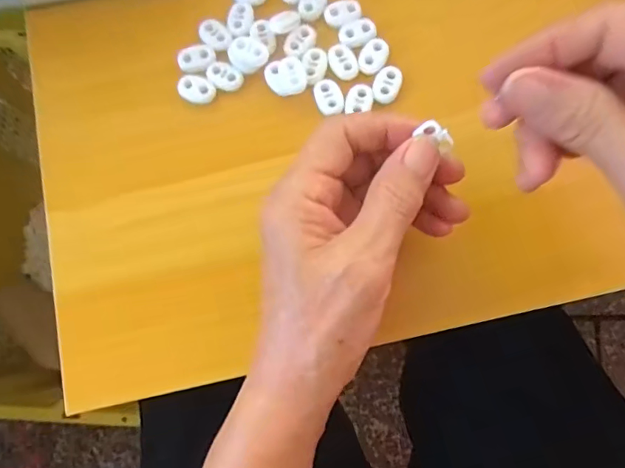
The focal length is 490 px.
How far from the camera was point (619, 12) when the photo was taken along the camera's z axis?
17.3 cm

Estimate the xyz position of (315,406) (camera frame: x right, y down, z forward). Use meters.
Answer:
(0.001, 0.073, 0.208)

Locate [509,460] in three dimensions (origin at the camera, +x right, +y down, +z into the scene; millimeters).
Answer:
(149, 172, 371)

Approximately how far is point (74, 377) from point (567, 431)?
0.337 m

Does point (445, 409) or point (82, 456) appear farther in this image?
point (82, 456)

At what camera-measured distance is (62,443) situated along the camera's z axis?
0.744m

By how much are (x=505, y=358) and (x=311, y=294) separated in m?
0.263

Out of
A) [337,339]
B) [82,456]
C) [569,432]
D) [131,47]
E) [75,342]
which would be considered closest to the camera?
[337,339]

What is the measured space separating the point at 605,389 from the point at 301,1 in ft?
1.216

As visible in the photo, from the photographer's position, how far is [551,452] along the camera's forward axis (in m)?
0.360

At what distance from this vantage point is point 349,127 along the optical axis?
20.9 cm

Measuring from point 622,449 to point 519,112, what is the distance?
0.994 feet

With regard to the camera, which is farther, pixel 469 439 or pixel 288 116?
pixel 469 439

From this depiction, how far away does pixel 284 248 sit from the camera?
205 mm

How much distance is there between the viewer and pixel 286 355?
20.5 cm

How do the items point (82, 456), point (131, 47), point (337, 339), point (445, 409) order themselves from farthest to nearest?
1. point (82, 456)
2. point (445, 409)
3. point (131, 47)
4. point (337, 339)

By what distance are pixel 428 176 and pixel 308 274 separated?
67mm

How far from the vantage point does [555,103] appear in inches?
7.31

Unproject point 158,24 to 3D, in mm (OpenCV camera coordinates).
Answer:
(-93, -127, 296)

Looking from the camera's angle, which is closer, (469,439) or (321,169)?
(321,169)

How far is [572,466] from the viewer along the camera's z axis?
0.351 m

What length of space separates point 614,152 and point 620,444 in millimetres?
288

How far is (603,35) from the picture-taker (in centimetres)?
17.8
